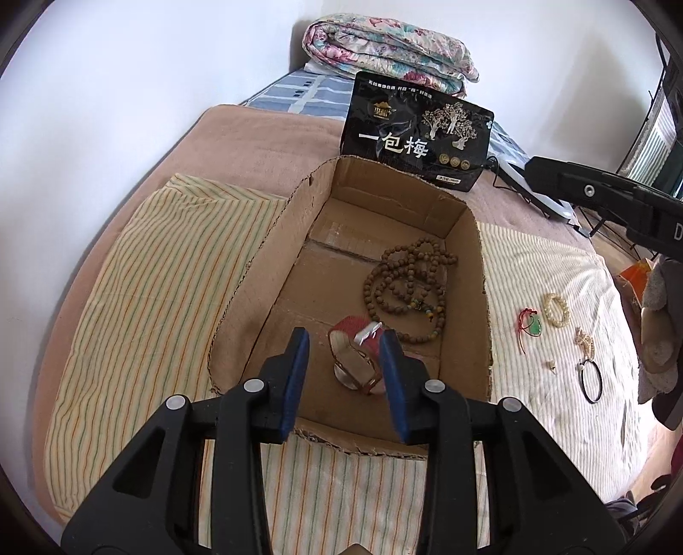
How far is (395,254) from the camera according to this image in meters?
0.27

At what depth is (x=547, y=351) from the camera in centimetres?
24.0

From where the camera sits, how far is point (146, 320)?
0.18m

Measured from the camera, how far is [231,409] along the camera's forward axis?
0.207 feet

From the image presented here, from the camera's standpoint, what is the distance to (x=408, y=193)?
286 mm

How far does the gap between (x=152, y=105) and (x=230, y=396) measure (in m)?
0.43

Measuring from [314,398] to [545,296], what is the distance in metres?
0.34

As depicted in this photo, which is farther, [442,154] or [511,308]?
[442,154]

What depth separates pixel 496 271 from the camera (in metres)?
0.30

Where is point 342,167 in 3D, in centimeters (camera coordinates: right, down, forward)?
(0.0, -11.5, 28.2)

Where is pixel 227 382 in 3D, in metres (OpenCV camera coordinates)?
(-0.071, 0.070, 0.141)

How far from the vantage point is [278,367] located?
0.09 m

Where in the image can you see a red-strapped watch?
[356,363]

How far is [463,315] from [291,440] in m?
0.17

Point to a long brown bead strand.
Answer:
(410, 290)

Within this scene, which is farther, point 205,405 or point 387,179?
point 387,179

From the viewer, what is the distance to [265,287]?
0.634ft

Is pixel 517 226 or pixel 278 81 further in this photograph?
pixel 278 81

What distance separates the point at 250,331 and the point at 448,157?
0.37 meters
